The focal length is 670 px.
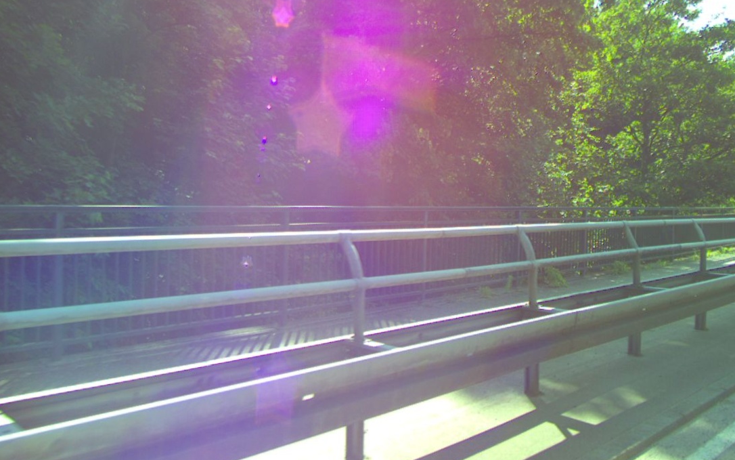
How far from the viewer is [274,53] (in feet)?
41.0

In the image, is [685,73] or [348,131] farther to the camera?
[685,73]

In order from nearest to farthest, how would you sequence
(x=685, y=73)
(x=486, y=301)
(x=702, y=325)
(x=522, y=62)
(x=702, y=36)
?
(x=702, y=325)
(x=486, y=301)
(x=522, y=62)
(x=685, y=73)
(x=702, y=36)

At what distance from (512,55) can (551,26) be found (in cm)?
130

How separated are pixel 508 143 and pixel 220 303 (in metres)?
9.54

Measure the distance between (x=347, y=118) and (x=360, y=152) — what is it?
3.00ft

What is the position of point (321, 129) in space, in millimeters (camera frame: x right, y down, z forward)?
(-1033, -2117, 14664)

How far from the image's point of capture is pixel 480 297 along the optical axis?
9072 mm

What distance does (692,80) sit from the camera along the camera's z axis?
29284mm

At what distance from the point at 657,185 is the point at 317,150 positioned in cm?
1796

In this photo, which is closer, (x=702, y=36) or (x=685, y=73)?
(x=685, y=73)

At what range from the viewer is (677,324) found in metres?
8.21

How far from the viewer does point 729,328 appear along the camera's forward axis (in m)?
8.13

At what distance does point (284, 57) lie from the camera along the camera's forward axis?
508 inches

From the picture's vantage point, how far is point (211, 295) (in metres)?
12.9

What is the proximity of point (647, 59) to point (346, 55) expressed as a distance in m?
21.4

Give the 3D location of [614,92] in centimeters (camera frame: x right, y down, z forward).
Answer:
(1051, -580, 3137)

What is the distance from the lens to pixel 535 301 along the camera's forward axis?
9080mm

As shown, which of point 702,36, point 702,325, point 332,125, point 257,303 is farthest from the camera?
point 702,36

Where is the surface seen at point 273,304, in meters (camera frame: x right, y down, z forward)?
(-2.05, 1.55, 14.43)

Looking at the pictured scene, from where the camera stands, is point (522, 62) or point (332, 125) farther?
point (522, 62)

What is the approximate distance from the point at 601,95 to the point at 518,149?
48.7 ft

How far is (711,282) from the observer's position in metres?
7.04
